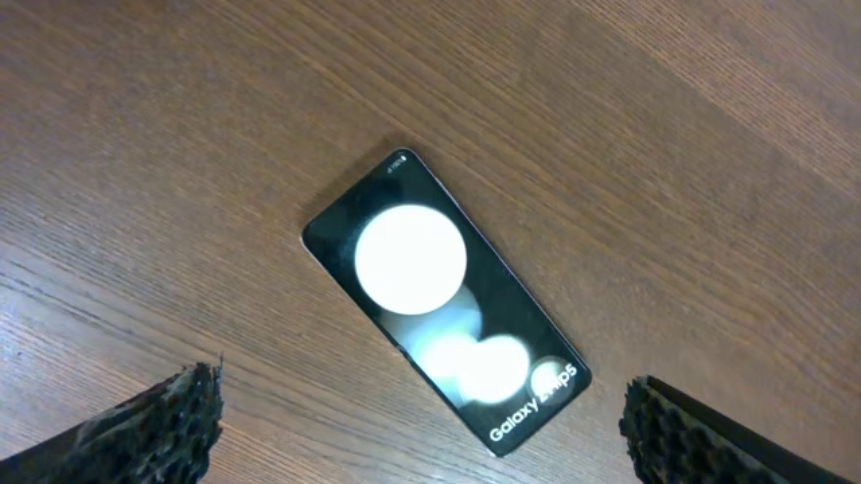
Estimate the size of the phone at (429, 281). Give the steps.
Real size ≈ 16.4 cm
Opposite edges: (350, 189), (548, 420)
Size in pixels = √((548 - 350)² + (420 - 189)²) = 304 px
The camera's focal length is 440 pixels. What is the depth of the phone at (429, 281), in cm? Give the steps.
Distance = focal length · real size / size in pixels = 440 · 16.4 / 304 = 23.7 cm
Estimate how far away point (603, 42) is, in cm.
23.7
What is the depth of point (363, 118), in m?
0.226
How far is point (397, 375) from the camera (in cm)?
23.6
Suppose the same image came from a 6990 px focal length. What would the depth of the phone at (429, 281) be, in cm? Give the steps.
Distance = focal length · real size / size in pixels = 6990 · 16.4 / 304 = 377.1 cm
